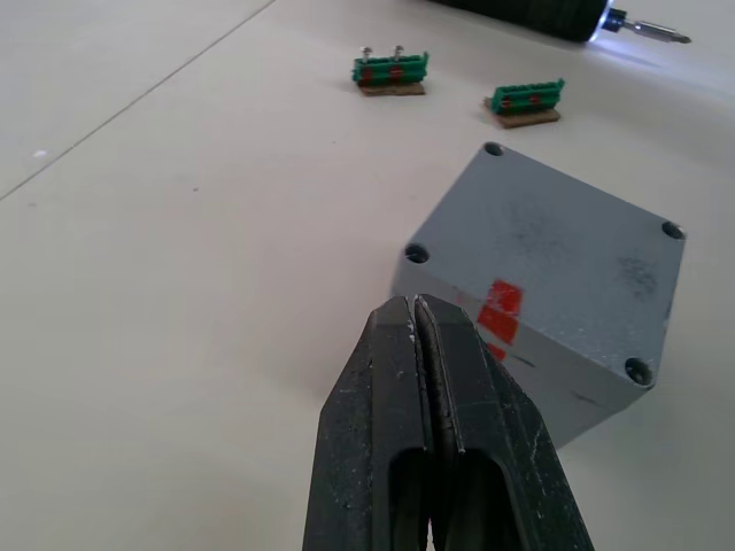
(1) Checking: how far is the lid at <574, 223> from my camera right now? (Unit: inches) Round it.
Solution: It's about 6 in away.
(2) Checking: how far is the surface at <668, 328> from my camera right now? (Unit: inches) Round it.
Solution: It's about 7 in away.
(3) Checking: how far is the surface at <540, 200> from my camera right now? (Unit: inches) Round it.
Solution: It's about 6 in away.
(4) Checking: how far is the surface at <446, 313> from my camera right now? (Unit: inches) Round it.
Solution: It's about 3 in away.
